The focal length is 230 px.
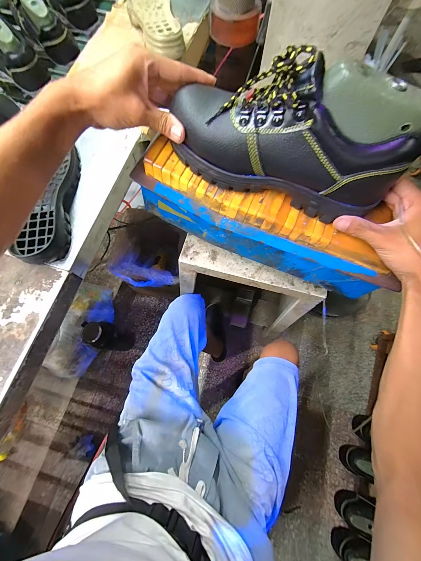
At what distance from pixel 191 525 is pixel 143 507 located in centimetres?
7.9

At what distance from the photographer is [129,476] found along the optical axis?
39.9cm

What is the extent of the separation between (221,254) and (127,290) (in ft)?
2.564

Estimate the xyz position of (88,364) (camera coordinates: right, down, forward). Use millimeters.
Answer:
(-500, 344, 963)

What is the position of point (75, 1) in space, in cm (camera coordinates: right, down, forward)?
(-35.0, -72.3, 60.8)

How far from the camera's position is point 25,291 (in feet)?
1.304

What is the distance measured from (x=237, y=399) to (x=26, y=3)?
101.6cm

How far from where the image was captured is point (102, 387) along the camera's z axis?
100.9cm

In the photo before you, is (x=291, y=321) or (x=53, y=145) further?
(x=291, y=321)

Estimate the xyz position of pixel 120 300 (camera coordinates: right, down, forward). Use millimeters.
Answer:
(-432, 96, 1123)

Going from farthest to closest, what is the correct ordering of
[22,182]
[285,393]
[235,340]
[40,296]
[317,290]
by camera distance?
[235,340] > [285,393] > [317,290] > [40,296] > [22,182]

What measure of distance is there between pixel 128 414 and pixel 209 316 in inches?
23.44

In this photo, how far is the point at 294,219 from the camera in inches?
12.56

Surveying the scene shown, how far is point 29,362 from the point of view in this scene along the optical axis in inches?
14.65

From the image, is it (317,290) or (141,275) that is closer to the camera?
(317,290)

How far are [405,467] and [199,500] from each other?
31.3cm

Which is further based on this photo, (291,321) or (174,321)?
(291,321)

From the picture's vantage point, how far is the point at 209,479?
41.5 centimetres

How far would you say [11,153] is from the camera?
0.219 m

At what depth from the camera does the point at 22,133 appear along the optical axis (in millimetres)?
221

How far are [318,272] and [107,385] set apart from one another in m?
1.009

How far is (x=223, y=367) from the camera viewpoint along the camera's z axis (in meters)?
1.024

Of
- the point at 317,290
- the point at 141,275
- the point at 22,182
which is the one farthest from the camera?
the point at 141,275
